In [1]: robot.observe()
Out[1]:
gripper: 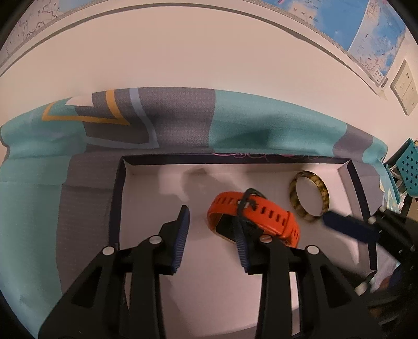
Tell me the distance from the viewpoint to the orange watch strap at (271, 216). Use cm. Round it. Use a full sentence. From where the picture was taken, the orange watch strap at (271, 216) is about 9 centimeters away.
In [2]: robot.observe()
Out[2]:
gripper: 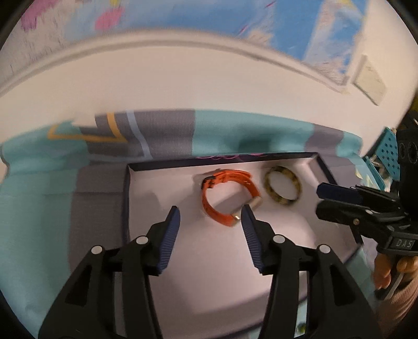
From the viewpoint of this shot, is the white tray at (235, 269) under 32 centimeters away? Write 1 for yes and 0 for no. 1
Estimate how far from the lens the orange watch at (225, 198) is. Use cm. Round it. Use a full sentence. The photo places the orange watch at (225, 198) at a depth of 18 centimeters.
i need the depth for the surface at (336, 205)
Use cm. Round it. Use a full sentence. The depth of the surface at (336, 205) is 10 centimeters.
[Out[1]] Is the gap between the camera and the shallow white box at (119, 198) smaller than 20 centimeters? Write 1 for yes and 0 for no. 1
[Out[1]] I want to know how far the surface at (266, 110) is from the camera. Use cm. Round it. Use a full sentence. The surface at (266, 110) sits 18 centimeters from the camera.
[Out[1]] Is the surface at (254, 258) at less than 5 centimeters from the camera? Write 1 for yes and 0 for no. 0
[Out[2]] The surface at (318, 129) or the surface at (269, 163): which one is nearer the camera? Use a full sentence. Of the surface at (318, 129) and the surface at (269, 163), the shallower in depth is the surface at (269, 163).
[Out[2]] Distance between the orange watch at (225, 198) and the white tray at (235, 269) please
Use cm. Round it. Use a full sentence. The white tray at (235, 269) lies at a distance from the orange watch at (225, 198) of about 8 centimeters.
